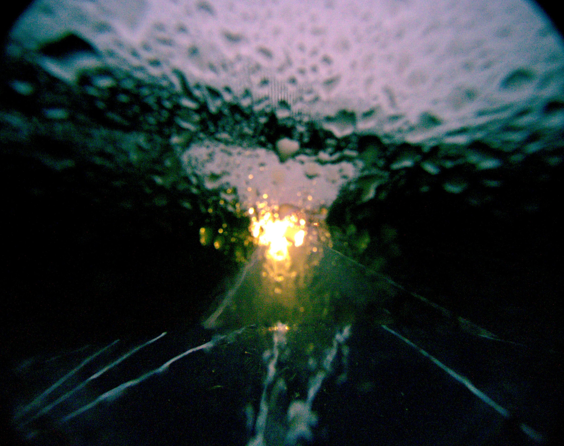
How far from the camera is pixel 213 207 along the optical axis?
21673mm

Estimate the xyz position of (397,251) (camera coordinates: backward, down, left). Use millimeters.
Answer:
(-9346, 1230, -5420)

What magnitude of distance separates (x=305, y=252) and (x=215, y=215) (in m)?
16.8

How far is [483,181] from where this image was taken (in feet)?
55.2

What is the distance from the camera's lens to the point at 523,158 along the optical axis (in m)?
23.8

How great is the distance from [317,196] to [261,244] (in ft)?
43.4

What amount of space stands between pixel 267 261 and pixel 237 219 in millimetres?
26114

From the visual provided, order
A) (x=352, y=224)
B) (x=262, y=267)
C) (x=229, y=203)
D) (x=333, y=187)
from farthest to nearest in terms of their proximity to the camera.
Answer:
(x=333, y=187)
(x=352, y=224)
(x=229, y=203)
(x=262, y=267)

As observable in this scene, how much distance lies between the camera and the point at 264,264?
25.5 feet

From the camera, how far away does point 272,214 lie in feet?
10.0

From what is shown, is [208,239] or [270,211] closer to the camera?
[270,211]

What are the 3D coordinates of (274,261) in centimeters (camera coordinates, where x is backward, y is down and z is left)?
(-795, 146, 36)

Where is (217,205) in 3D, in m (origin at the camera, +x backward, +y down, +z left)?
(-25.26, -2.53, 8.36)

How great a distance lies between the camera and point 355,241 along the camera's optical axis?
14.0 m

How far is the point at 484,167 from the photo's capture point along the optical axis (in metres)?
15.3

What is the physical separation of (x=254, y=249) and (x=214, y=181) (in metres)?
53.3

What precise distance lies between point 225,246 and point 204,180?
40.9 metres

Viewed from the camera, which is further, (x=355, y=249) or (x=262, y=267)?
(x=355, y=249)

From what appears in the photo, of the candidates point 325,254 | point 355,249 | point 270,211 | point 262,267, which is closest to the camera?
point 270,211

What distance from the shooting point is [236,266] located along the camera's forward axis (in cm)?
803

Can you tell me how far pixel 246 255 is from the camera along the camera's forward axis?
1034cm

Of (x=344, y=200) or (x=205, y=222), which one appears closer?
(x=205, y=222)

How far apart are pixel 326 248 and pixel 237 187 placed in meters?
21.7
